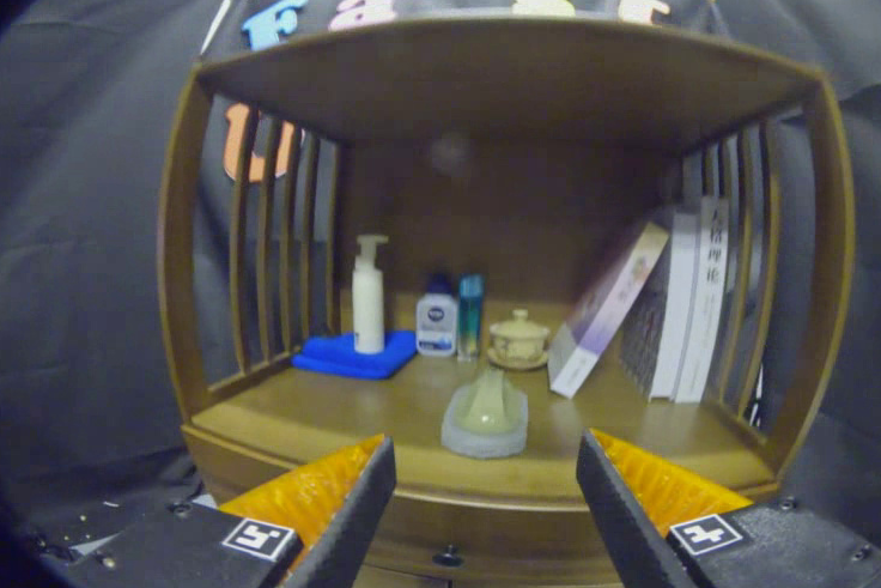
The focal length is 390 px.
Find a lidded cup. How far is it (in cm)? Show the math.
Location: (520, 339)
Opposite edges: (490, 335), (548, 344)
Size in the image = √((548 − 490)² + (344 − 335)²) = 59 px
Real size ≈ 7.9 cm
Distance from the camera = focal length × real size / size in the image = 390 × 7.9 / 59 = 52.2 cm
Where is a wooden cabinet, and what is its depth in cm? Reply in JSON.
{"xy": [493, 212], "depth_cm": 55.6}
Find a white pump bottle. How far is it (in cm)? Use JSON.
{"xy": [369, 294], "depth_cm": 52.4}
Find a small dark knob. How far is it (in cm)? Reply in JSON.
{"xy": [448, 555], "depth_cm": 23.7}
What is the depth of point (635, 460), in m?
0.11
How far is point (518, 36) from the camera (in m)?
0.23
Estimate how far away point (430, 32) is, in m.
0.23
